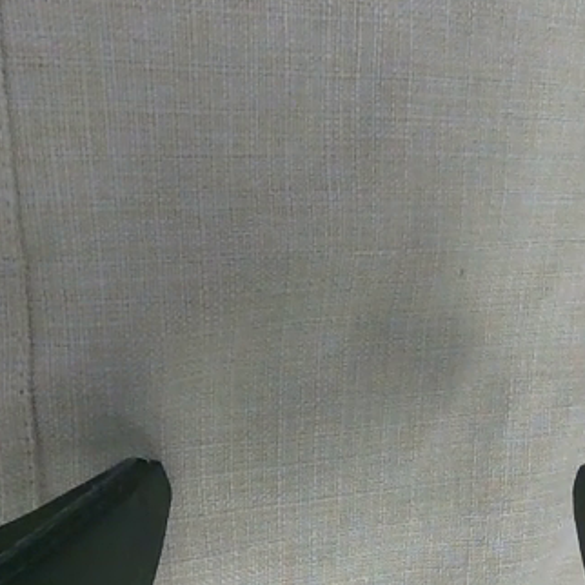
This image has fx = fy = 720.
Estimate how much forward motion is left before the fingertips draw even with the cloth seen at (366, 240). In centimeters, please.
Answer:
4.3 cm
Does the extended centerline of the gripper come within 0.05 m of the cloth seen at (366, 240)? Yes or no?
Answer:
yes
